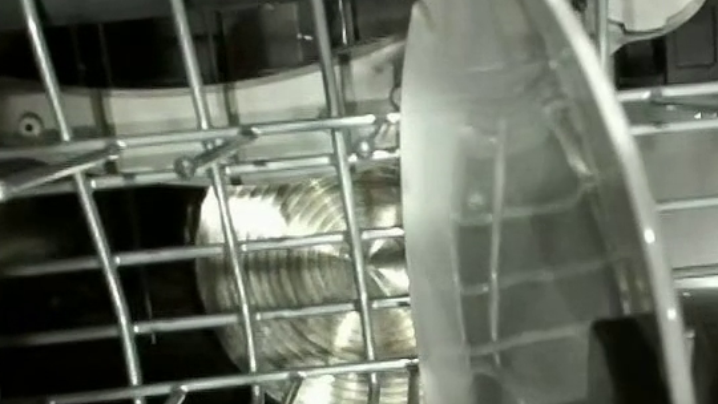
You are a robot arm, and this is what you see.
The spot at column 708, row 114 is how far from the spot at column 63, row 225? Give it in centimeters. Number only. 22.0
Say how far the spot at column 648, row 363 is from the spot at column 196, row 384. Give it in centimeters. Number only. 22.7
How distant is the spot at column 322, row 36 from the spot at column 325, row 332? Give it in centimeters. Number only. 11.0
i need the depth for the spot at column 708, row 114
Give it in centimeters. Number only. 31.1
